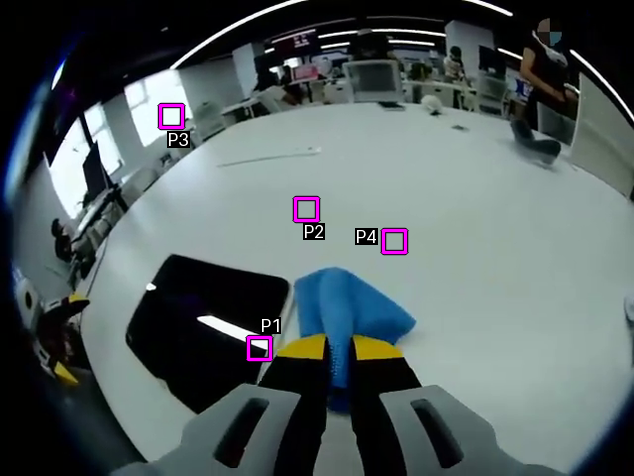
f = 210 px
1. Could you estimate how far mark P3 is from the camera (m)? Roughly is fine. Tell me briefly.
The estimated depth of mark P3 from the camera is 3.25 m.
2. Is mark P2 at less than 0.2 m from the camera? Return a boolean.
False
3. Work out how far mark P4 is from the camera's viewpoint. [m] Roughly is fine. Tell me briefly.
Relative to the camera, mark P4 sits at a depth of 0.21 m.
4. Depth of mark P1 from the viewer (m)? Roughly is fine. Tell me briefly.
Mark P1 has a depth from the camera of 0.15 m.
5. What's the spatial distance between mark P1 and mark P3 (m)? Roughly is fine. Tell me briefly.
From mark P1 to mark P3 it is 5.80 m.
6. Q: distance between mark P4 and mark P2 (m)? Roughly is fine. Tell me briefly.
Mark P2 lies at a distance from mark P4 of about 0.12 m.
